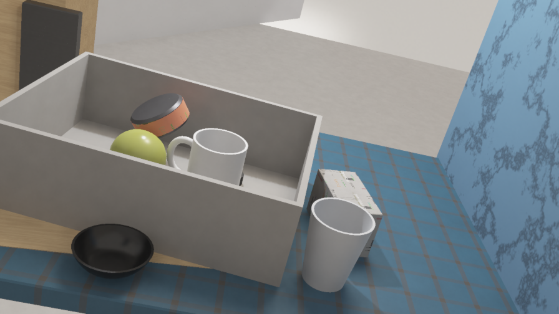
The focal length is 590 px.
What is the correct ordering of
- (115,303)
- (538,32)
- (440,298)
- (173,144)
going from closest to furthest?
(115,303) < (440,298) < (173,144) < (538,32)

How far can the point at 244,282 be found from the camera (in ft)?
2.40

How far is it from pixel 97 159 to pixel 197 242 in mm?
156

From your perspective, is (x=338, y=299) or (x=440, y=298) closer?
(x=338, y=299)

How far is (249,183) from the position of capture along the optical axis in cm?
94.5

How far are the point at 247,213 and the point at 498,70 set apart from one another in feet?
1.91

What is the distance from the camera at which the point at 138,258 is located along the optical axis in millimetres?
711

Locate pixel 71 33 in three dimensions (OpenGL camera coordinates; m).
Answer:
(-0.772, 0.460, -2.195)

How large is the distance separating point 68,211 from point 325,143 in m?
0.56

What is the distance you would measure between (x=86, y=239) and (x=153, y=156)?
0.17m

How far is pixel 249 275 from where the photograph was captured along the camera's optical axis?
0.74 meters

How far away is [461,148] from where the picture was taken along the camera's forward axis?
1.12 meters

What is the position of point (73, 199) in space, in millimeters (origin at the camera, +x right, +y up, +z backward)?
(-253, -52, -725)

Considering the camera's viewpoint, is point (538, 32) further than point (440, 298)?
Yes

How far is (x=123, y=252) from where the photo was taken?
2.363 feet

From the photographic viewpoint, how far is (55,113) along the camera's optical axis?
0.89m

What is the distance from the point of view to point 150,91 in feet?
3.18

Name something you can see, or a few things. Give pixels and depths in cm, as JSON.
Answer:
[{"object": "cup", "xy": [333, 245], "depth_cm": 70.9}, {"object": "bowl", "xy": [111, 250], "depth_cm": 71.9}, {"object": "can", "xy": [161, 114], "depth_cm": 86.1}]
